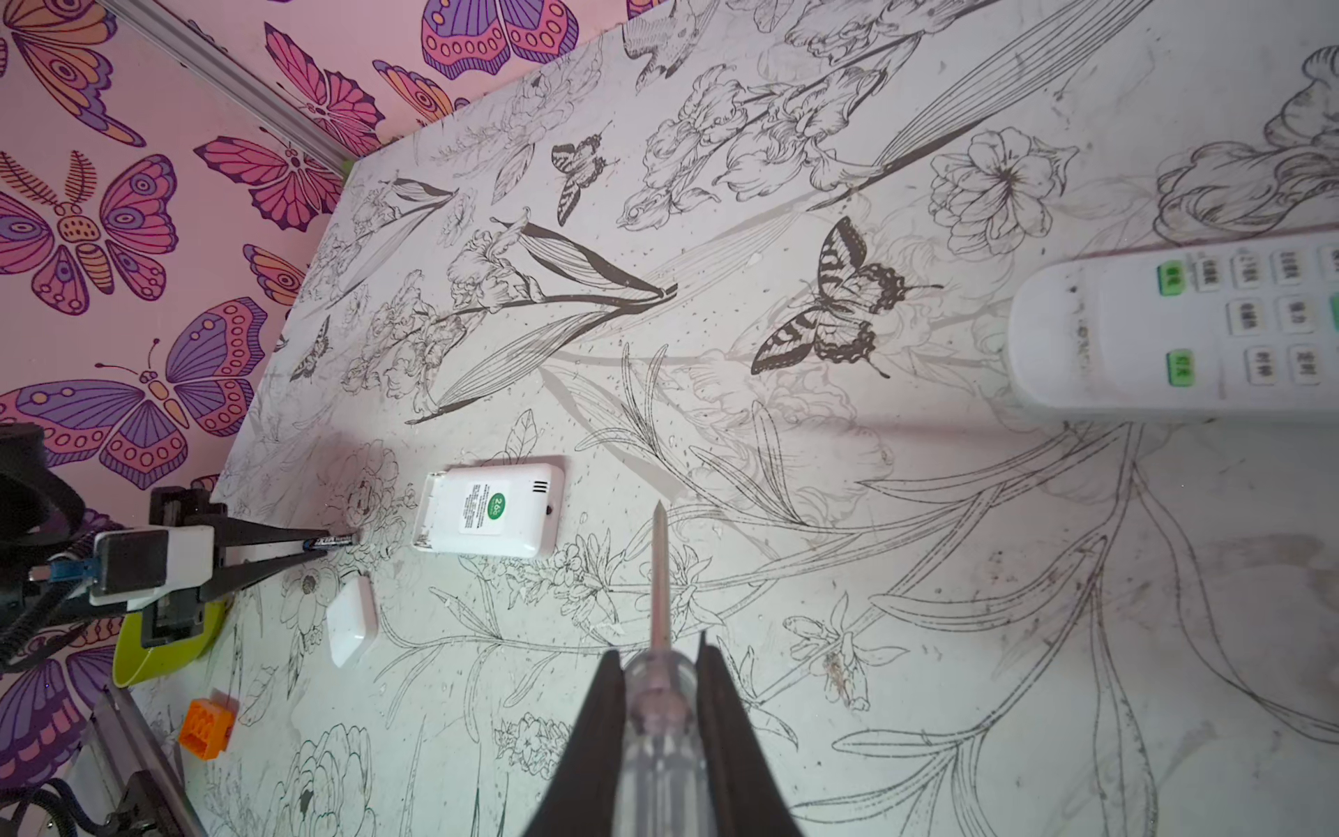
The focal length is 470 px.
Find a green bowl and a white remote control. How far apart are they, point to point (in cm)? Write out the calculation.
Green bowl: pixel (141, 664), depth ~ 42.3 cm
White remote control: pixel (1197, 333), depth ~ 15.2 cm
Difference in the image plane ~ 68.0 cm
Depth difference = 42.3 - 15.2 = 27.1 cm
Distance = sqrt(difference in the image plane**2 + depth difference**2) = sqrt(68.0**2 + 27.1**2) = 73.2 cm
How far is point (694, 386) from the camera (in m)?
0.268
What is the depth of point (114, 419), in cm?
58.0
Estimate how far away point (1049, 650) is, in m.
0.160
